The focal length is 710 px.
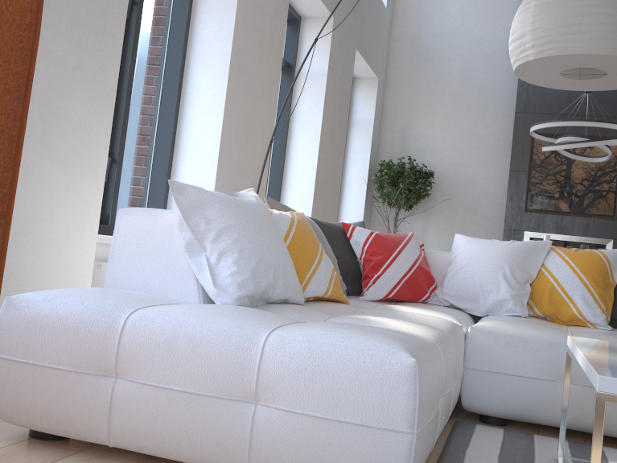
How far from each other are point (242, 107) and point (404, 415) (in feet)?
12.3

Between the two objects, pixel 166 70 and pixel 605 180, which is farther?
pixel 605 180

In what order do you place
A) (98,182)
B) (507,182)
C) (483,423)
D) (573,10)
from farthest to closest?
(507,182) > (98,182) > (483,423) > (573,10)

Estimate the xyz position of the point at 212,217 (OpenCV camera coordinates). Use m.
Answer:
(-0.33, -0.05, 2.44)

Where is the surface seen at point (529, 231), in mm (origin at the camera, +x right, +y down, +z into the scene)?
(2706, -2, 8747)

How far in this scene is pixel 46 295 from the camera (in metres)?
2.09

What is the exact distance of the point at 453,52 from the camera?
31.1 feet

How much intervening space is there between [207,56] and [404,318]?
2892 millimetres

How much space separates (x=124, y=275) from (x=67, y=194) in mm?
947

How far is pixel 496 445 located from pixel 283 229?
1139 mm

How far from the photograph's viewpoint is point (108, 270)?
2573 mm

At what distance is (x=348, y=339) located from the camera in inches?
72.1

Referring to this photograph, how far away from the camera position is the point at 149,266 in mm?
2517

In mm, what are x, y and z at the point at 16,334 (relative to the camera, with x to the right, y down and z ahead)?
(-833, 293, 2040)

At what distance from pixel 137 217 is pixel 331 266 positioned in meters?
0.87

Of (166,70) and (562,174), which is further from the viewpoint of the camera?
(562,174)

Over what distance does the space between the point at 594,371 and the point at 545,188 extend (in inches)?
297

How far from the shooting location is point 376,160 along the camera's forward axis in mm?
9620

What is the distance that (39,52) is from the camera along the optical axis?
3.01 m

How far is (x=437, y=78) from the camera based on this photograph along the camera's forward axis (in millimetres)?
9513

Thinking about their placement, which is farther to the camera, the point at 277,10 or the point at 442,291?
the point at 277,10

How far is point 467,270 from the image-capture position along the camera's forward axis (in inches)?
145

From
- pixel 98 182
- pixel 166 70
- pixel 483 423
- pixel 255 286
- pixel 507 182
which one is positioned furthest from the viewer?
pixel 507 182
